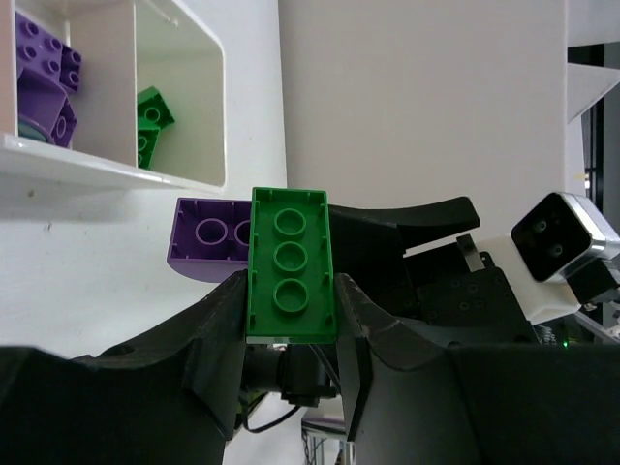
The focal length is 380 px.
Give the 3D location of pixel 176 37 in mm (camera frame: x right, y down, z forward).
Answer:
(-116, -171, 320)

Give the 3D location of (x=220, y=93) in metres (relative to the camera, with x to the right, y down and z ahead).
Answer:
(-0.084, -0.132, 0.345)

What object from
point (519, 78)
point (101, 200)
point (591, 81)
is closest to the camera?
point (101, 200)

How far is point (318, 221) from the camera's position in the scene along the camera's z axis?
160mm

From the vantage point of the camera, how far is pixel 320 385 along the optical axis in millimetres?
504

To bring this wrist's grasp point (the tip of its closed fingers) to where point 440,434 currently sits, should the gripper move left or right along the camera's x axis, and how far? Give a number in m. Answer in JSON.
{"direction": "right", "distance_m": 0.021}

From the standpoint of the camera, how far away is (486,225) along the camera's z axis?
0.740m

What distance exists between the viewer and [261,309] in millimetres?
134

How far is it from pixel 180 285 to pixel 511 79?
690 millimetres

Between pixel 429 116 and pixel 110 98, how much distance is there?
627 millimetres

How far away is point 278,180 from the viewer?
2.449ft

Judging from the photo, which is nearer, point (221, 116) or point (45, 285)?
point (45, 285)

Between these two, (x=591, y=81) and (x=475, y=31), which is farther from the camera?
(x=591, y=81)

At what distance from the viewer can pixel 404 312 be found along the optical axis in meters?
0.226

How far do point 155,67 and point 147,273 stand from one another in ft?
0.653

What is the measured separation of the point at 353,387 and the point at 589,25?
1339mm

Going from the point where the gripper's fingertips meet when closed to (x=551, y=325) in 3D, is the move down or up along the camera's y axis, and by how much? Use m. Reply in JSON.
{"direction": "down", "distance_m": 0.041}

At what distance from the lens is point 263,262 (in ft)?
0.474

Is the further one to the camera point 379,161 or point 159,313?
point 379,161

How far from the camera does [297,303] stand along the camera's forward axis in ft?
0.451

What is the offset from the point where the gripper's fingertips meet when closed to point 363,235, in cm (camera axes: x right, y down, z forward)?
(3.6, -1.7, 7.4)

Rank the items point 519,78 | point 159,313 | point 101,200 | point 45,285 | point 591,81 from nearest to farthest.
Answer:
1. point 45,285
2. point 101,200
3. point 159,313
4. point 519,78
5. point 591,81

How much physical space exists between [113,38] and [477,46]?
67.6 centimetres

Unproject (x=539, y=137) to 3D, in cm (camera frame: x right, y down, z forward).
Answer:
(42.4, -18.9, 70.2)

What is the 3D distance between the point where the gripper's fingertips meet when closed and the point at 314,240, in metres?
0.017

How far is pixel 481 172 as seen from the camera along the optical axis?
0.735 m

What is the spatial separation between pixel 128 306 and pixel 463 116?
67.5 cm
